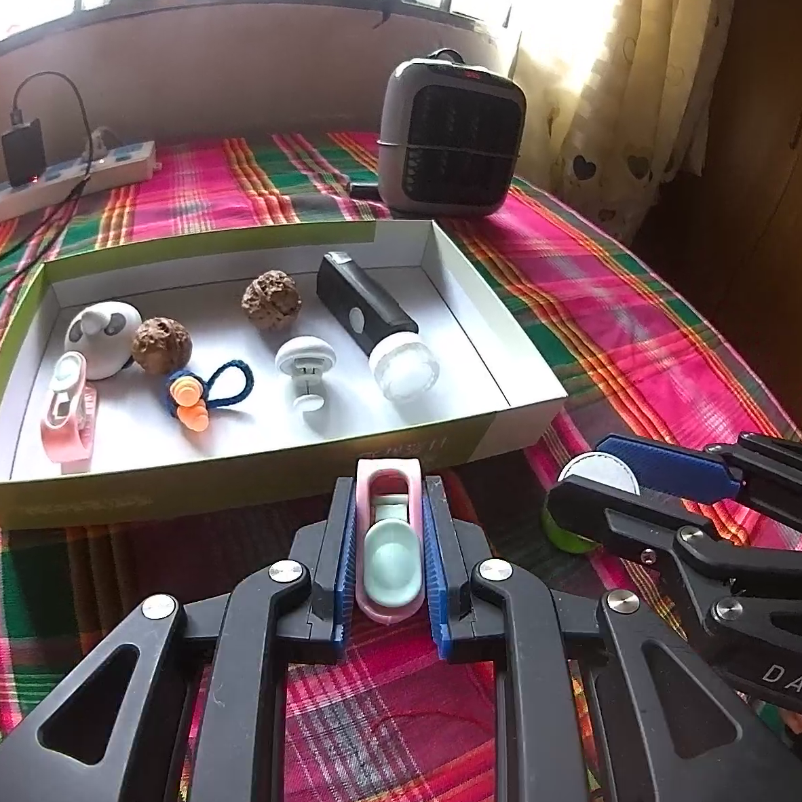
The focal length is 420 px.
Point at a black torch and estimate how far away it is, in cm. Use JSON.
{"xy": [370, 323], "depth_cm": 19.2}
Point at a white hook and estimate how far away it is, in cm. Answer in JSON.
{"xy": [306, 367], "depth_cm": 17.1}
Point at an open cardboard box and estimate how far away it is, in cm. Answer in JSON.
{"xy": [530, 408], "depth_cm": 15.3}
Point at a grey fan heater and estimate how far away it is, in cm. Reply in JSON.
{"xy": [448, 136], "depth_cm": 27.7}
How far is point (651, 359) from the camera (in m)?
0.25
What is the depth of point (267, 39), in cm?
40.3
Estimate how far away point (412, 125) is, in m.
0.27
